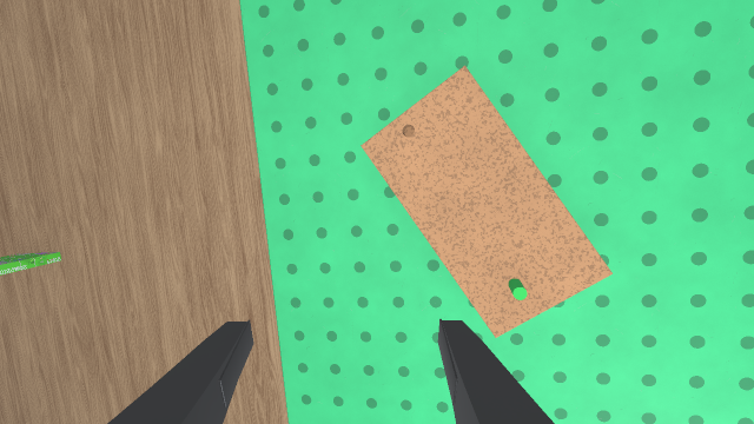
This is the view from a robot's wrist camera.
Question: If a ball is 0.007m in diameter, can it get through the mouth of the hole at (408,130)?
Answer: yes

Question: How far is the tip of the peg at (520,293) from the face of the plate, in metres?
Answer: 0.024m

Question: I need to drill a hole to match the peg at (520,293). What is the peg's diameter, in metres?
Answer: 0.011m

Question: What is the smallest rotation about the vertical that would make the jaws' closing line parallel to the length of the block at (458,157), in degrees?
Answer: 54 degrees

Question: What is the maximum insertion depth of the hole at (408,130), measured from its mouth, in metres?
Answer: 0.016m

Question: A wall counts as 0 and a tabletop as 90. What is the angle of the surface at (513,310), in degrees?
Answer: 90 degrees

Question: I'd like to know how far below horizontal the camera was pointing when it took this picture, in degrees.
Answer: 77 degrees

